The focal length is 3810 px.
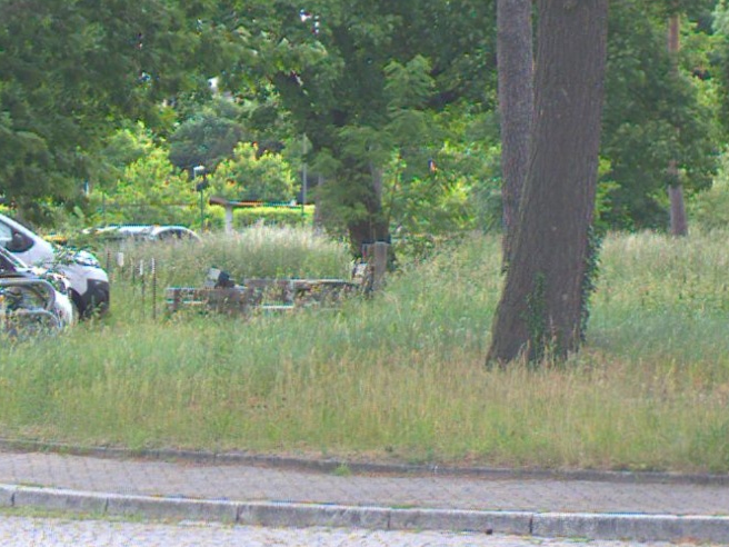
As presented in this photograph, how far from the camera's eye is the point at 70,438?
2452 cm

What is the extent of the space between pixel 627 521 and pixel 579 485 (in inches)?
76.1

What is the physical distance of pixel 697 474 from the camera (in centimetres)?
2117

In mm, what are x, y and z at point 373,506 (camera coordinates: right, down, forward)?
(50, 1246, 20593)

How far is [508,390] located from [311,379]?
6.78ft

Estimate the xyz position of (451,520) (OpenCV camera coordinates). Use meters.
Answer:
(0.45, 1.28, 19.87)

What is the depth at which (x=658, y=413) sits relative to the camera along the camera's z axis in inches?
927

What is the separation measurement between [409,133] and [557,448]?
3900 cm

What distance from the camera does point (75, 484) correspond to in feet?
72.7

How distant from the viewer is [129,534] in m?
19.4

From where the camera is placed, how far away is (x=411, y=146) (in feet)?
206

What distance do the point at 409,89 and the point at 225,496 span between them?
142 feet

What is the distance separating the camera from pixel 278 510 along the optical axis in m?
20.6

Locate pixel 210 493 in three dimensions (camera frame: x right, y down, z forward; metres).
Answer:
(-0.88, 1.24, 21.66)

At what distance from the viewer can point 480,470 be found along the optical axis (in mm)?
21965

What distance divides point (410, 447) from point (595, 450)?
1507mm

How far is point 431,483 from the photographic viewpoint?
861 inches

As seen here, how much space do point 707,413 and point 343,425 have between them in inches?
89.7
